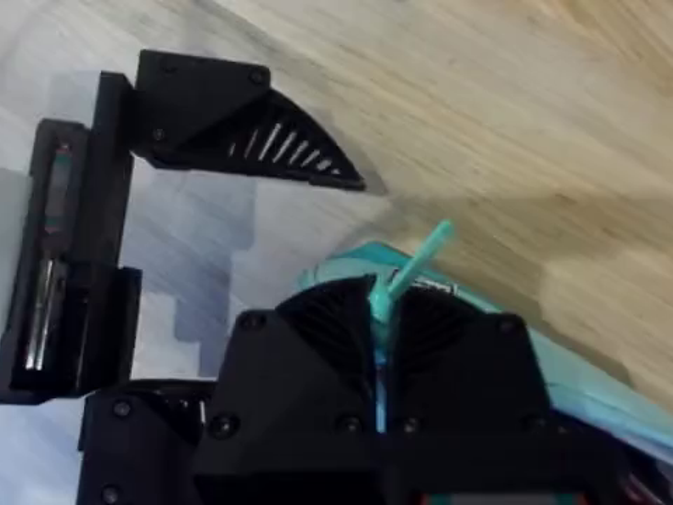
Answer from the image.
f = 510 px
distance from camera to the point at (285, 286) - 31 centimetres.
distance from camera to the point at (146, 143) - 20 centimetres.
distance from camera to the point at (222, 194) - 32 centimetres.
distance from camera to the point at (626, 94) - 27 centimetres.
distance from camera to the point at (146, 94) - 21 centimetres.
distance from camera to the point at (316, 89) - 31 centimetres.
